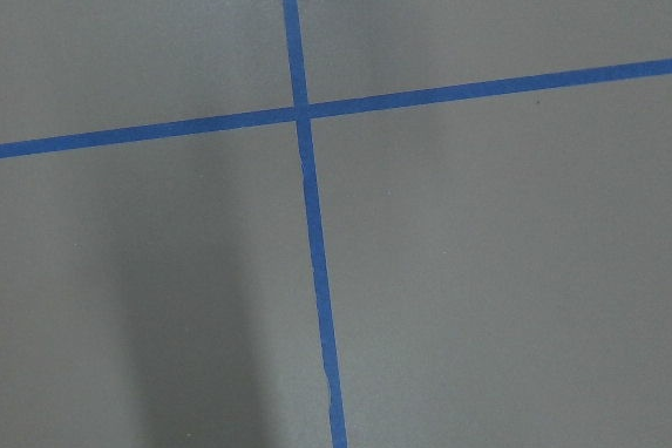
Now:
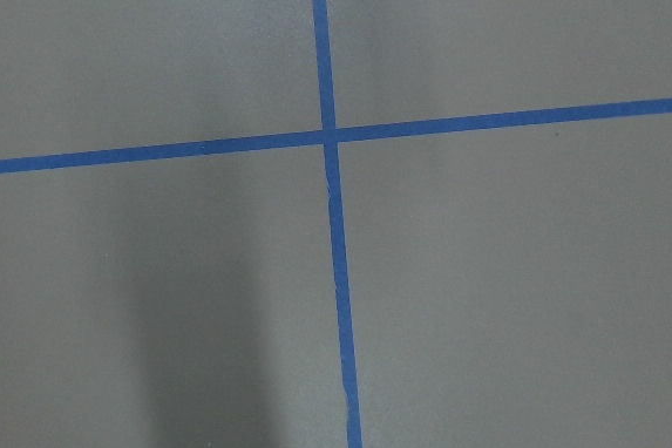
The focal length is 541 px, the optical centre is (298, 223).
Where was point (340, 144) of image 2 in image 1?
[313, 121]
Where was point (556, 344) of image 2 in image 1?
[543, 321]
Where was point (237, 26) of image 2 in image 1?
[202, 0]
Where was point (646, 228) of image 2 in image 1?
[635, 197]
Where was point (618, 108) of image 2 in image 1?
[603, 73]
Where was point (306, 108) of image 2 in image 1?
[277, 84]
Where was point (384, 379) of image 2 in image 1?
[366, 362]
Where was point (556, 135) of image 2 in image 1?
[538, 103]
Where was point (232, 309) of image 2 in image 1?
[207, 295]
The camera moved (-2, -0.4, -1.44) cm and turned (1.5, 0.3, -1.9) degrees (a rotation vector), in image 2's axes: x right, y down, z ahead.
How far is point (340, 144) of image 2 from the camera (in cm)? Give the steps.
Match in image 1: (313, 121)
Lens distortion: small
With the camera's turn undone = (313, 121) rotated by (-1.5, -0.3, 1.9) degrees = (313, 136)
Disparity in x = 313 - 340 = -27 px
Pixels from centre = 313 - 298 = 15 px
Depth = (focal length * move right - pixels from centre * move ahead) / disparity = (541 * (-2) - 15 * (-1.44)) / (-27) = (-1082 - (-21.6)) / (-27) = -1060.4 / (-27) = 39.3 cm
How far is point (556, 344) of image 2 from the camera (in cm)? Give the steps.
Match in image 1: (543, 321)
Lens distortion: small
With the camera's turn undone = (543, 321) rotated by (-1.5, -0.3, 1.9) degrees = (537, 344)
Disparity in x = 537 - 556 = -19 px
Pixels from centre = 537 - 298 = 239 px
Depth = (focal length * move right - pixels from centre * move ahead) / disparity = (541 * (-2) - 239 * (-1.44)) / (-19) = (-1082 - (-344.16)) / (-19) = -737.84 / (-19) = 38.8 cm
